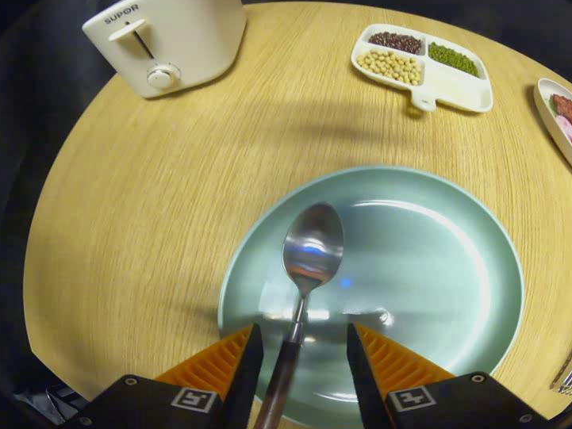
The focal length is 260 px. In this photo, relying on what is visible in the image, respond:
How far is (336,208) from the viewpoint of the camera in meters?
0.179

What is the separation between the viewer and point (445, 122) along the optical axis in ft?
0.665

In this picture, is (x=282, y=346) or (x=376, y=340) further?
(x=282, y=346)

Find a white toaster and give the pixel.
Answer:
(168, 27)

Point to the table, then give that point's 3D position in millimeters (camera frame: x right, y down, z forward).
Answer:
(132, 206), at (-149, -10, 222)

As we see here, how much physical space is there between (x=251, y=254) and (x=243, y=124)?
5.69 inches

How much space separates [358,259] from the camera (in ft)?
0.564

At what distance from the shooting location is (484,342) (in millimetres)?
129

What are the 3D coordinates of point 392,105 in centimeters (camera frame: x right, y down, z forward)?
(10.0, -12.2, 21.6)

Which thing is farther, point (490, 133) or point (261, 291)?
point (490, 133)

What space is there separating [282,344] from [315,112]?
0.219 meters

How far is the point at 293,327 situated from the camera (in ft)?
0.473

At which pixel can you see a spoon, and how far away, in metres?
(311, 248), 0.166 metres

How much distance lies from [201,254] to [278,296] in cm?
7.5

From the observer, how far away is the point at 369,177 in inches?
6.58

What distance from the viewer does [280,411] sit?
0.108 m

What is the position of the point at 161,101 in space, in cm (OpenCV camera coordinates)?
(-15.4, -15.7, 26.3)

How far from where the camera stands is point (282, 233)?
0.566 ft

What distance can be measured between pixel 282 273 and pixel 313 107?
0.175 metres

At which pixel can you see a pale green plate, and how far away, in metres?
(426,246), 0.166 metres

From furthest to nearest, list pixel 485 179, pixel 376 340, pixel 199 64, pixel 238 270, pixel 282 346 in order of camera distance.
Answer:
1. pixel 199 64
2. pixel 485 179
3. pixel 238 270
4. pixel 282 346
5. pixel 376 340
